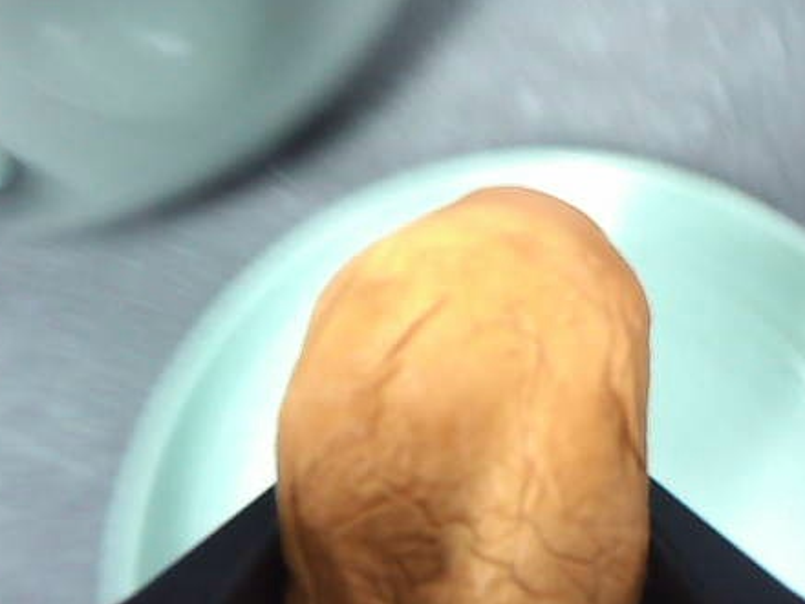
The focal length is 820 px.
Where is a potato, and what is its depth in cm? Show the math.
Pixel: (463, 473)
Opposite edges: (279, 463), (644, 463)
Apparent span = 644 - 279 = 365 px
Real span ≈ 4.5 cm
Depth = focal length × real span / apparent span = 820 × 4.5 / 365 = 10.1 cm
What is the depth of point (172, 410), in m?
0.21
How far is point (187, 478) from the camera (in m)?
0.21
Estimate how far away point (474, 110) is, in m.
0.24
